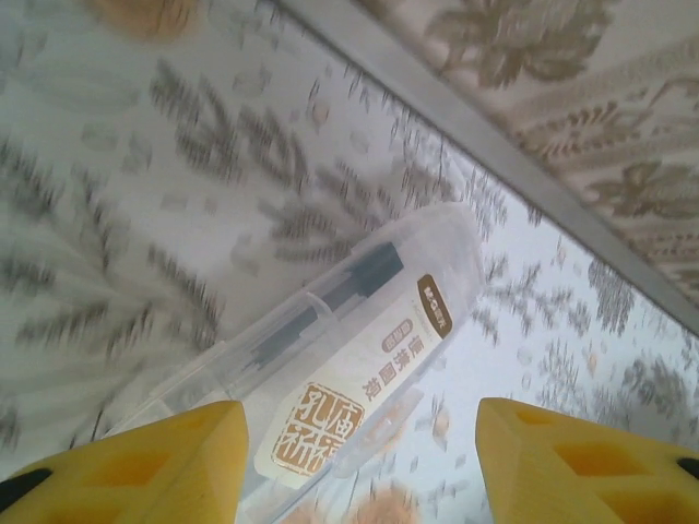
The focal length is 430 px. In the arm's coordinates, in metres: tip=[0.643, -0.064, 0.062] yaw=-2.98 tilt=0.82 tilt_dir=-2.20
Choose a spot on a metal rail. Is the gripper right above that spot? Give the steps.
Metal rail: pixel (513, 153)
Where the gripper would land: (321, 404)
Gap right in the picture ~ 0.131 m
Gap up in the picture ~ 0.098 m
Picture right, in the arm's axes = (cos(yaw), sin(yaw)) = (cos(-2.98), sin(-2.98)) = (-0.987, -0.161)
Picture up, in the arm's axes = (-sin(yaw), cos(yaw)) = (0.161, -0.987)
Move = gap right * picture right + gap up * picture up = 0.131 * (-0.987, -0.161) + 0.098 * (0.161, -0.987) = (-0.114, -0.118) m
Goal = tip + move = (0.643, -0.064) + (-0.114, -0.118) = (0.529, -0.182) m
Length of the move = sqrt((-0.114)**2 + (-0.118)**2) = 0.164 m
Lined up (within 0.02 m)? 0.164 >= 0.02, so no
